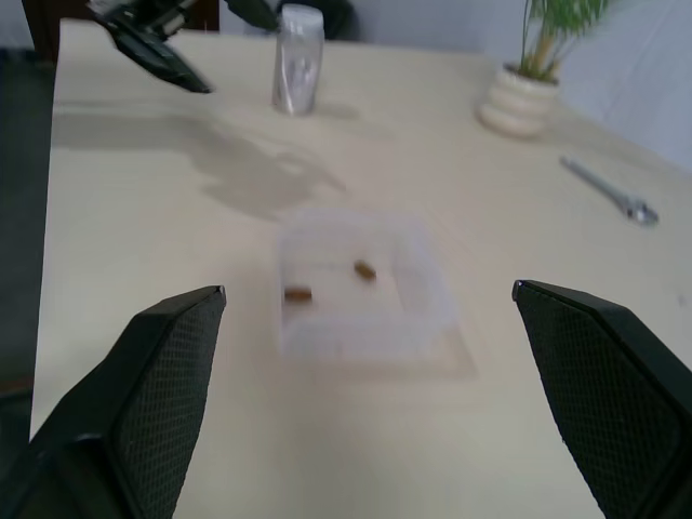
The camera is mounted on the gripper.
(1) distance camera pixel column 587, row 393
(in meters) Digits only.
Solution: 0.075
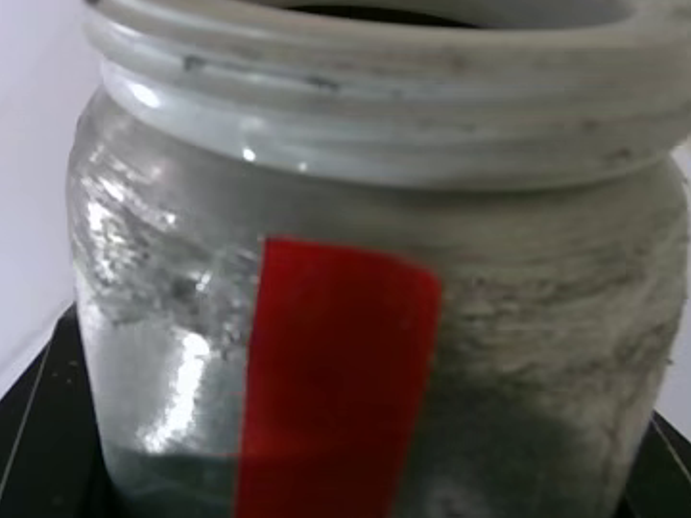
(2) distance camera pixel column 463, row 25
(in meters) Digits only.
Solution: 0.071
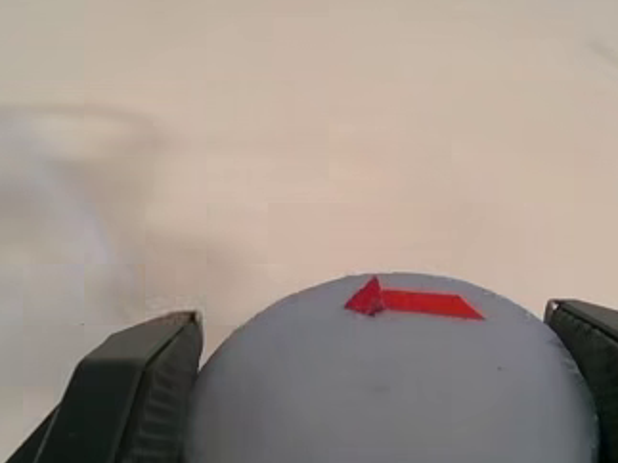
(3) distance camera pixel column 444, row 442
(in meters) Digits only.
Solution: 0.075
